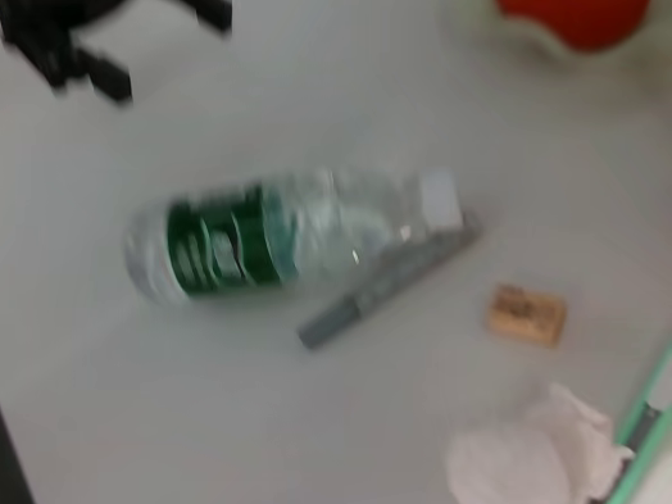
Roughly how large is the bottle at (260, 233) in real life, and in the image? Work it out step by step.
True size: about 17.6 cm
Edge pixels: (125, 261), (455, 195)
Size in pixels = sqrt((455 - 125)^2 + (261 - 195)^2) = 337 px
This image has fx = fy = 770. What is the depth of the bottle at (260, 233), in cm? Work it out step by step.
Distance = focal length * true size / size in pixels = 770 * 17.6 / 337 = 40.2 cm
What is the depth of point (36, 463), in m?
0.414
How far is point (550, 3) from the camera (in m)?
0.431
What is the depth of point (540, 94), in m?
0.453
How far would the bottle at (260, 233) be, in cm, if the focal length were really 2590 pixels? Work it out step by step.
Distance = focal length * true size / size in pixels = 2590 * 17.6 / 337 = 135.3 cm
